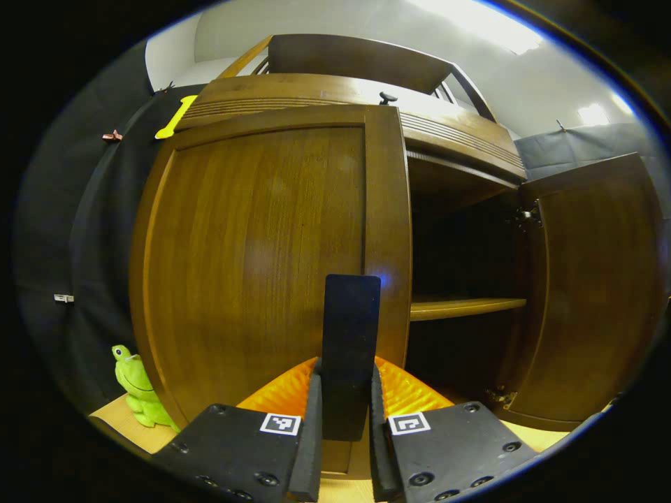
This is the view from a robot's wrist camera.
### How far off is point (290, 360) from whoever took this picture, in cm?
Roughly 15.9 centimetres.

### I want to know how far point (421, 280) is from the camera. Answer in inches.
The camera is 21.6 inches from point (421, 280).

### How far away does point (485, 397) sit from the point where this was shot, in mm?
Around 279 millimetres.

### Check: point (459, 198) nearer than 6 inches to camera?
No.

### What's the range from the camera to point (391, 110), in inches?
Roughly 7.0 inches.

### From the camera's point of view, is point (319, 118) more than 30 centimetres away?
No.

